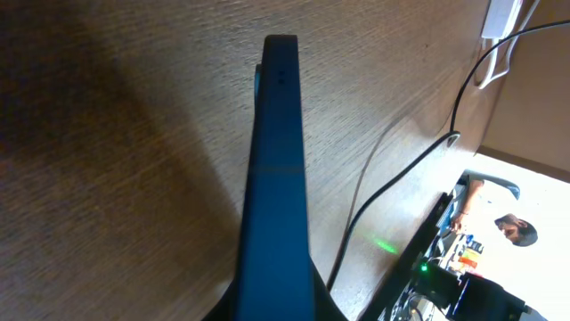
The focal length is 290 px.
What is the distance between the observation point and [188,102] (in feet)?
0.347

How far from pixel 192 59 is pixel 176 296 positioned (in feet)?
0.348

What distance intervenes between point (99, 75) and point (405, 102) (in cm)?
24.6

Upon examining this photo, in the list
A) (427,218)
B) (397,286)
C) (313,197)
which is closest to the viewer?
(313,197)

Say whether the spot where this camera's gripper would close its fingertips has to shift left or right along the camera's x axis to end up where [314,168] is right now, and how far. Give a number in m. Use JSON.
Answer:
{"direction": "right", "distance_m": 0.020}

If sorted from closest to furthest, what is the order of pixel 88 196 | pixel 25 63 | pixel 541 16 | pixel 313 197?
1. pixel 25 63
2. pixel 88 196
3. pixel 313 197
4. pixel 541 16

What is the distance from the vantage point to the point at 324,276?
10.36 inches

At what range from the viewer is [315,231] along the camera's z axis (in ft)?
0.716

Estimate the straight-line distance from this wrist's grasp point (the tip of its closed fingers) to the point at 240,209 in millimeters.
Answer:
56

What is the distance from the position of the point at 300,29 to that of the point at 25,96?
0.106 metres

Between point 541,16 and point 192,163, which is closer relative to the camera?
point 192,163

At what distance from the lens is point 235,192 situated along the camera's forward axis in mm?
140

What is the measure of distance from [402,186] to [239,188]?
0.271 m

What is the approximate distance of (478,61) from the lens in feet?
1.391

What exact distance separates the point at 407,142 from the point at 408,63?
3.78 inches

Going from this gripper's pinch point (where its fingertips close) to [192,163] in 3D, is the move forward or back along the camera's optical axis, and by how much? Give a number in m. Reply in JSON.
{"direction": "forward", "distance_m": 0.021}

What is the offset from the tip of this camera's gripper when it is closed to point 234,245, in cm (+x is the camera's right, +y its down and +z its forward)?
(-2.6, 1.1, 5.8)

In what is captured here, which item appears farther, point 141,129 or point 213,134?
point 213,134

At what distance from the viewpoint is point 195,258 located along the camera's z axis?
13.5 cm

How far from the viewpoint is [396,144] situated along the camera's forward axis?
0.937 ft

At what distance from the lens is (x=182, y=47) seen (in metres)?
0.097

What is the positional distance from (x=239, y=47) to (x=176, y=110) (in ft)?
0.115

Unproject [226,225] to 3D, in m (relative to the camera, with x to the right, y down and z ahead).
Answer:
(-0.029, 0.031, 0.143)

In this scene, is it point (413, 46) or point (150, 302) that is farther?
point (413, 46)

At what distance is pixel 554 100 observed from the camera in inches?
27.17

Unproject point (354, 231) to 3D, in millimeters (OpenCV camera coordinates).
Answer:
(67, 68, 282)

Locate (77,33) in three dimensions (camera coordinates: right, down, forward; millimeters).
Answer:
(-55, -34, 75)
